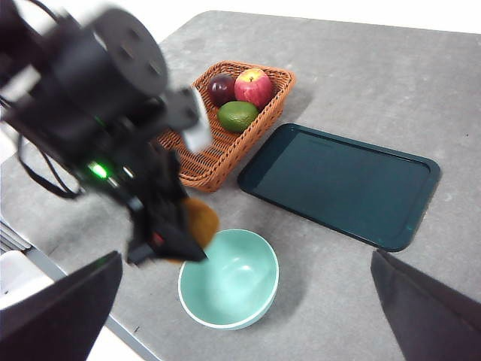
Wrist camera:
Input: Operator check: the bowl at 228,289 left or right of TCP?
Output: Easy: left.
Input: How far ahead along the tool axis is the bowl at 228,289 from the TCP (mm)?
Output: That'd be 254 millimeters.
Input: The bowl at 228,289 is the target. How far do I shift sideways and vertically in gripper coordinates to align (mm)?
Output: Move the gripper 24 millimeters to the left and 221 millimeters down.
